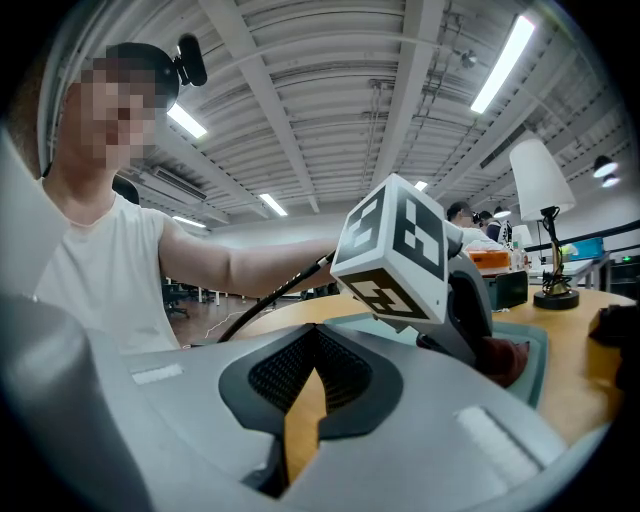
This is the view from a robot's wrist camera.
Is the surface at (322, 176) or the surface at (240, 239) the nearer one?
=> the surface at (322, 176)
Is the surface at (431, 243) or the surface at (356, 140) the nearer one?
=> the surface at (431, 243)
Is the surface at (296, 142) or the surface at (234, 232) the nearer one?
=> the surface at (296, 142)
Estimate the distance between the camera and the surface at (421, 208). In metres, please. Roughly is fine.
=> roughly 0.1 m
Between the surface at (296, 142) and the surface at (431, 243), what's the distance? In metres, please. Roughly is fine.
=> roughly 2.7 m
